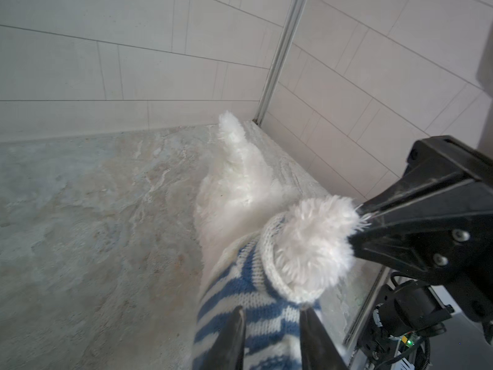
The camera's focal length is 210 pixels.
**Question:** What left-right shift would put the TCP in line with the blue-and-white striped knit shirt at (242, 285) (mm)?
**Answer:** left by 15

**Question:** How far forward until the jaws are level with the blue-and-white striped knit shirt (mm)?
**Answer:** 22

